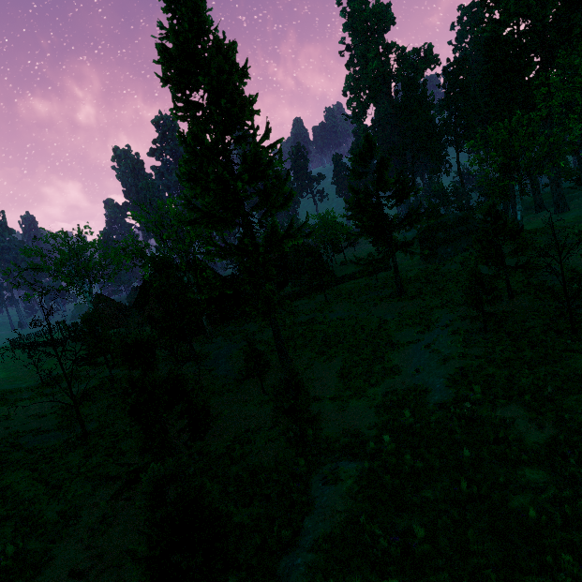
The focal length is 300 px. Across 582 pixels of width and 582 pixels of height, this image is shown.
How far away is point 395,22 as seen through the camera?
6438 centimetres

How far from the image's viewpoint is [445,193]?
61191 millimetres

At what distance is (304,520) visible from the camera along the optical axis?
26.1 ft

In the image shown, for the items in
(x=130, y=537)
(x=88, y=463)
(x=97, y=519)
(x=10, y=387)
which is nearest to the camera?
(x=130, y=537)

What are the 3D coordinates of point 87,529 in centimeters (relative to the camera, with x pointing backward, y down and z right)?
(-1007, 796, -679)

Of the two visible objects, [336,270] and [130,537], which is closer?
[130,537]

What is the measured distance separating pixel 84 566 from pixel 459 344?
56.1 feet

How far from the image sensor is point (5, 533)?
32.4ft

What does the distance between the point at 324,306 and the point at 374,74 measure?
57.7 metres

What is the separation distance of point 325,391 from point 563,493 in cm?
1117

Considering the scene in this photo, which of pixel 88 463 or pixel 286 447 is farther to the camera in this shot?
pixel 88 463

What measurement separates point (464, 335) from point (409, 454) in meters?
9.43

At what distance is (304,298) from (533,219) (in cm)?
3094

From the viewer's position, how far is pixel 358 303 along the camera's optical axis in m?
29.0

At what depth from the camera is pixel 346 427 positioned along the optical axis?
13.1m

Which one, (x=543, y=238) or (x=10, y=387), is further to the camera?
(x=10, y=387)

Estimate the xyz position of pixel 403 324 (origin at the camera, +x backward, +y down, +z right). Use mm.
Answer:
(-22707, 2560, 8494)

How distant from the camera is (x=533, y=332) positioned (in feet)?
47.3

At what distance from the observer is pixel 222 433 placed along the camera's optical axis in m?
14.7

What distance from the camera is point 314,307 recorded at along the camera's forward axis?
31.2 m

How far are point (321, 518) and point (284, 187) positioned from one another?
16642mm

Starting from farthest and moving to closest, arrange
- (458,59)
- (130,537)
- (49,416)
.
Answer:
(458,59) → (49,416) → (130,537)

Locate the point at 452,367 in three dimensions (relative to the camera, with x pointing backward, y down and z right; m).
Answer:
(-14.36, 3.67, 7.68)
